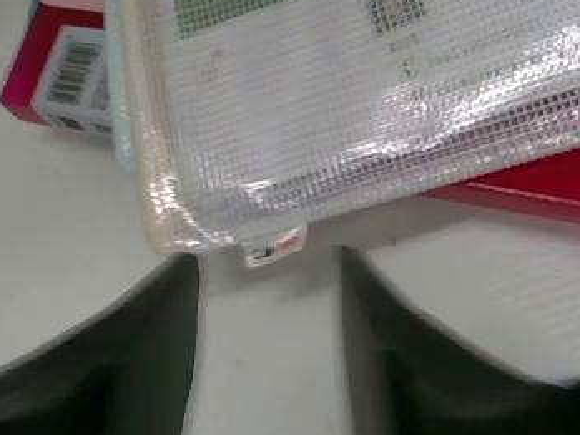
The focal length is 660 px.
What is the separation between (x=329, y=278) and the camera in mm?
278

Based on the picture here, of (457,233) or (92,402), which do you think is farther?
(457,233)

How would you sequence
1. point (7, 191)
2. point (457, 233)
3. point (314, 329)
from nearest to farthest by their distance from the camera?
point (457, 233), point (314, 329), point (7, 191)

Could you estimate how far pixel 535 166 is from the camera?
21.5cm

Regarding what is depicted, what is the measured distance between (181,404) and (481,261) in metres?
0.163

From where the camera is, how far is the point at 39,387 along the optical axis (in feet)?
0.248

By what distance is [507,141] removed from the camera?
211 mm

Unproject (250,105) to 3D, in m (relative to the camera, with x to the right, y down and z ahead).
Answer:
(-0.015, -0.043, 0.248)

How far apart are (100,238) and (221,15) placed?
130 millimetres

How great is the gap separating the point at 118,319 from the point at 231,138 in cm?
15.2

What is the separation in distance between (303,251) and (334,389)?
0.191 feet

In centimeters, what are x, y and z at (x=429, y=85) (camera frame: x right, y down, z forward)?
(4.8, -4.6, 22.4)

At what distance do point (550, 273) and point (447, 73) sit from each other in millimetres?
84

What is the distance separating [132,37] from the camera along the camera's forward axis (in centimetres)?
27.1

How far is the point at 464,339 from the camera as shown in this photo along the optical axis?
10.03 inches

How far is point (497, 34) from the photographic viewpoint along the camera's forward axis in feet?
0.719

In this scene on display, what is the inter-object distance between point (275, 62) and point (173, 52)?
0.045 meters

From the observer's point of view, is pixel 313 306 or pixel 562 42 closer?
pixel 562 42

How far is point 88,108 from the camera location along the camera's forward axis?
285 mm

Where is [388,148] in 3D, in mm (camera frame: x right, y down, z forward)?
(33, -24, 223)

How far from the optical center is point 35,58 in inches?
11.98

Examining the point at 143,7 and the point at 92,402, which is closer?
the point at 92,402

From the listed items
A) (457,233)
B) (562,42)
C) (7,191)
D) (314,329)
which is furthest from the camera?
(7,191)
